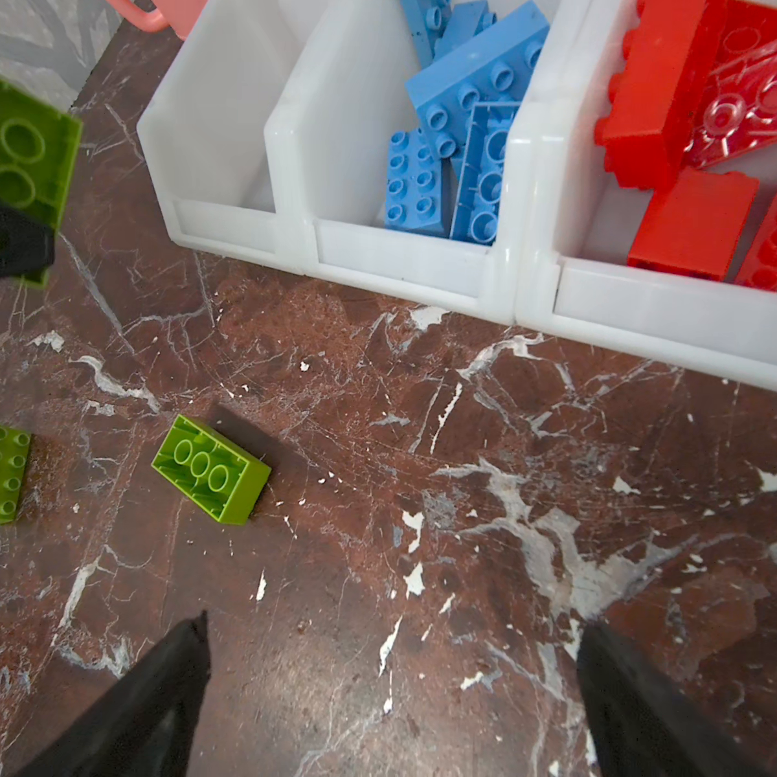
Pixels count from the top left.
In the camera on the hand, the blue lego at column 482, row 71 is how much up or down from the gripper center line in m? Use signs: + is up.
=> 0.119
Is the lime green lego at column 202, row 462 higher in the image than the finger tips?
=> Yes.
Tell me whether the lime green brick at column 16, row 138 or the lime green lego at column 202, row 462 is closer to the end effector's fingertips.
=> lime green lego
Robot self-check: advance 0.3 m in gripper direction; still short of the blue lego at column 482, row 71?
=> No.
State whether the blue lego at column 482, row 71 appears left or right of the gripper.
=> right
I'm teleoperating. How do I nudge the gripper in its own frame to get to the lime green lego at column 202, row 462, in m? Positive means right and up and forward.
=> (-0.099, -0.055, 0.140)
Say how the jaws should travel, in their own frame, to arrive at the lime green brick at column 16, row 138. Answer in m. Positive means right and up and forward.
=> (-0.136, 0.093, 0.127)
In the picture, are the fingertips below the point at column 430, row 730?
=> No.
